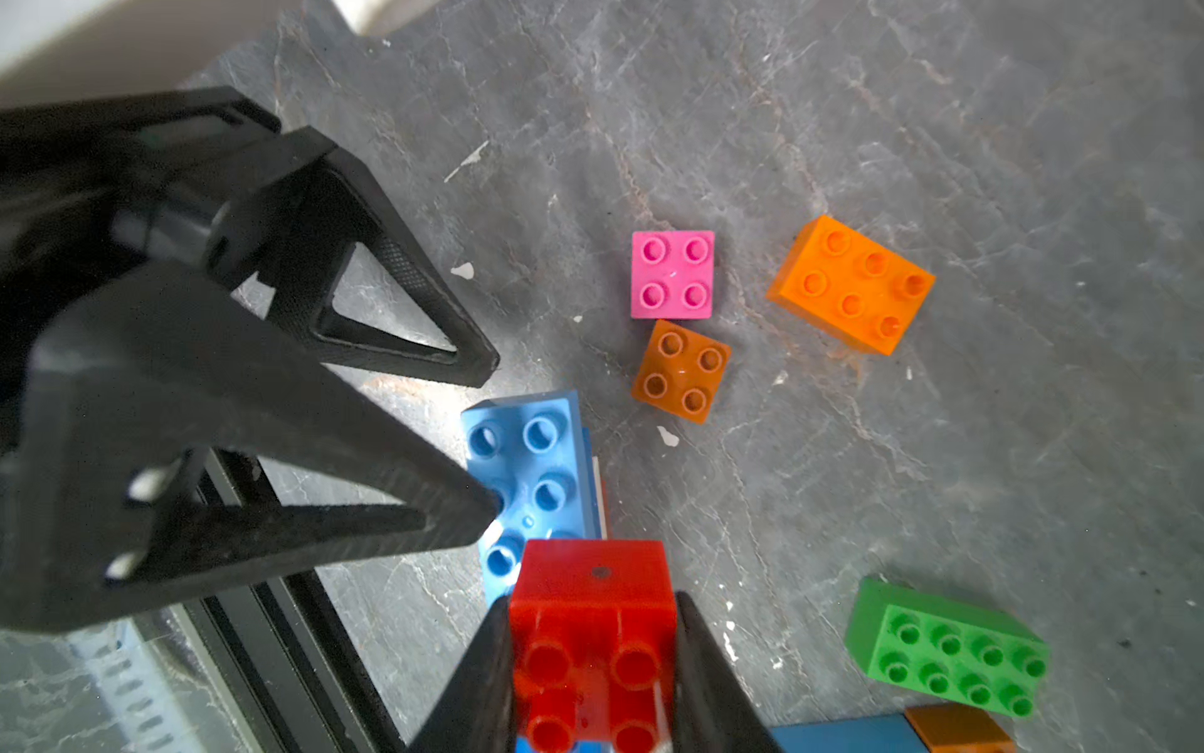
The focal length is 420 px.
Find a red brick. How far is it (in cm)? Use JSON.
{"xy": [593, 651], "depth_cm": 8.0}
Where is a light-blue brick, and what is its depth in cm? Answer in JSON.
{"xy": [527, 457], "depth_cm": 11.7}
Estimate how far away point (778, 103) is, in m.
0.174
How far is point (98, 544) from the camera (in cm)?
6.9
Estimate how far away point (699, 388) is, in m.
0.169
